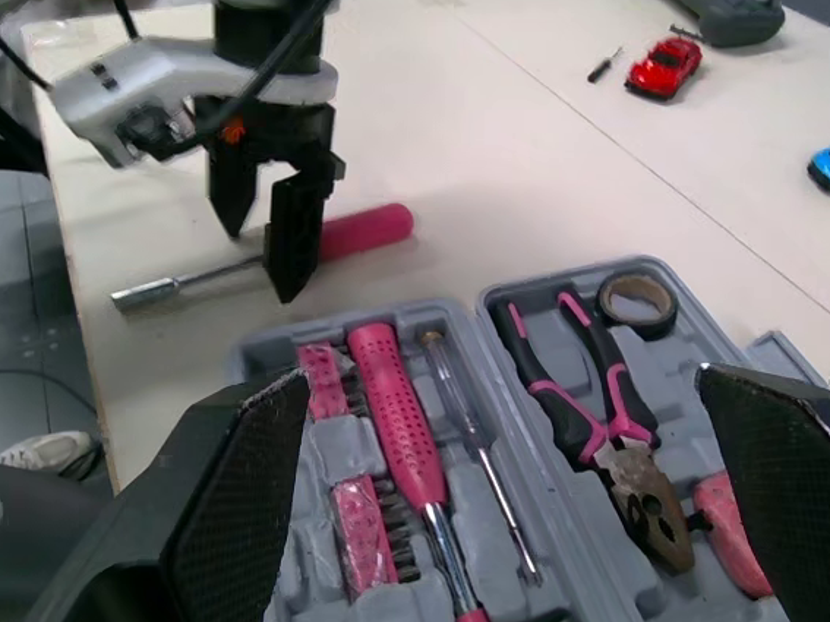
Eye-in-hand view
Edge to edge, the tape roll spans 4.3 centimetres.
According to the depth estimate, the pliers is 25.0 centimetres from the camera.
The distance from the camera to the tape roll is 32.4 centimetres.
